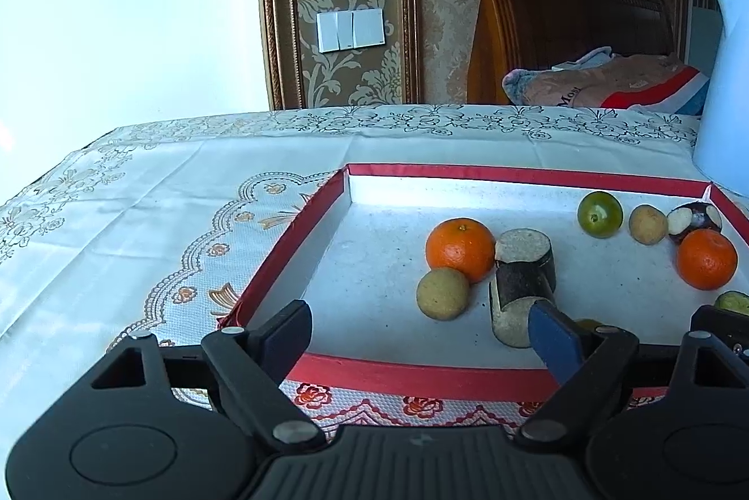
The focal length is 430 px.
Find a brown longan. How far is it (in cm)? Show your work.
Pixel: (443, 293)
Edges: (417, 288), (470, 300)
Span in the image = sqrt((470 - 417)^2 + (300 - 288)^2) = 54 px
Physical span: about 2.9 cm
Distance from the camera = focal length * physical span / span in the image = 430 * 2.9 / 54 = 23.1 cm
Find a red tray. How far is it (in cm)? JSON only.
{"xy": [289, 259], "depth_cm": 24.7}
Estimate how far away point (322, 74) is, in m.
0.91
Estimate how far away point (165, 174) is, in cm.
42.5
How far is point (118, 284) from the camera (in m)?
0.25
